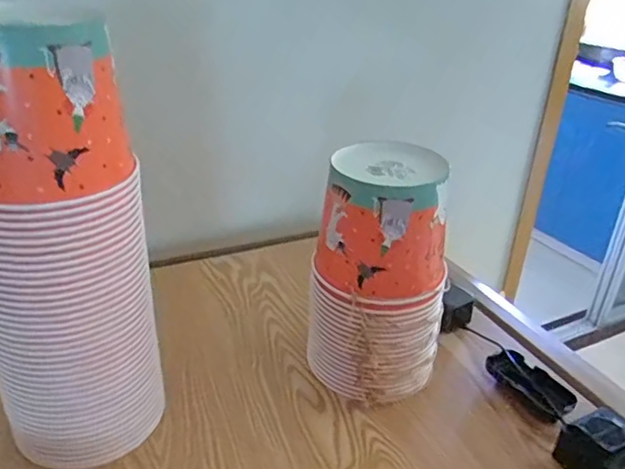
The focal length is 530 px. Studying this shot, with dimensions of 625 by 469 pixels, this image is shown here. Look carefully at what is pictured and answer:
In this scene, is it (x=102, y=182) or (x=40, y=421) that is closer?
(x=102, y=182)

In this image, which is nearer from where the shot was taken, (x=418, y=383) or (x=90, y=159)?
(x=90, y=159)

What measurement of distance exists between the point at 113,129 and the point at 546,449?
0.562m

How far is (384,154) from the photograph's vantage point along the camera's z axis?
0.616 meters

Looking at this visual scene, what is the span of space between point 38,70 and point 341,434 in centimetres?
47.4

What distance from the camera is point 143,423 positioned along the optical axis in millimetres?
553

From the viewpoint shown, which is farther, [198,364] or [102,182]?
[198,364]

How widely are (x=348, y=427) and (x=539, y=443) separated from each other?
0.215m

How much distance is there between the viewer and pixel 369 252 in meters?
0.562

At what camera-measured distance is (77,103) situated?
0.412 meters

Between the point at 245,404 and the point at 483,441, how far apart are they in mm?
278

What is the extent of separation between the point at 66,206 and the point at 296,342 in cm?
39.4

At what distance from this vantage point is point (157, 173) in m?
1.027

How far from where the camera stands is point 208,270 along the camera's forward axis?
0.882 metres

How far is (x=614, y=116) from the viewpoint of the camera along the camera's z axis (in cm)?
215.7

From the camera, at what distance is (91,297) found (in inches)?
18.81

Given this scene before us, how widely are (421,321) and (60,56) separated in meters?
0.444

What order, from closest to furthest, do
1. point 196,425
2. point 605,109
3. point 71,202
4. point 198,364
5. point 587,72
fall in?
point 71,202 < point 196,425 < point 198,364 < point 605,109 < point 587,72

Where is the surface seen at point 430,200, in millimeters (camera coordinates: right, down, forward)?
(120, -35, 548)

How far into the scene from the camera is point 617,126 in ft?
7.160

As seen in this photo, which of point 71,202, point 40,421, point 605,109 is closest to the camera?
point 71,202

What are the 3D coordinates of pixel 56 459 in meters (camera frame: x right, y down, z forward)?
(-0.261, 0.229, 0.539)

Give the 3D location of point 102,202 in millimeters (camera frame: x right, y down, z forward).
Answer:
(-179, -27, 450)
